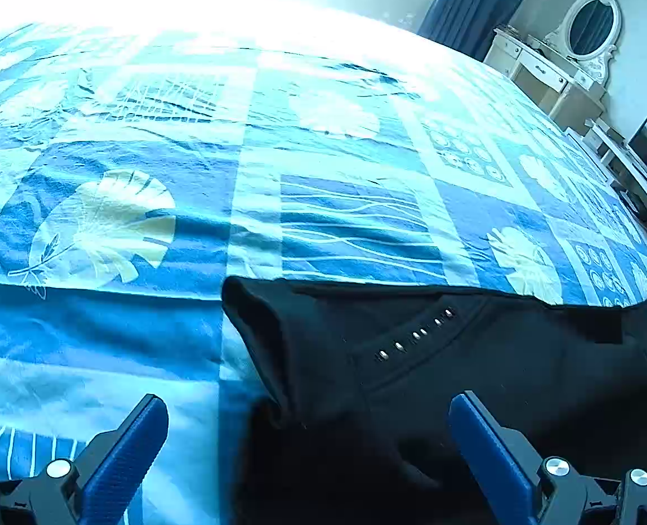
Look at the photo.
Question: Give me the range from the camera to the blue patterned bedspread near (143, 171). Answer in cm. A rough figure will do.
Answer: 27

Question: Could you estimate how far the black pants near (448, 362) is from the camera (cm)? A rough figure will do.
Answer: 21

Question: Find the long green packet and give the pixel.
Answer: Not in the image

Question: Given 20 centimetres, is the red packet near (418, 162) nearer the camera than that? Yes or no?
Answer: Not in view

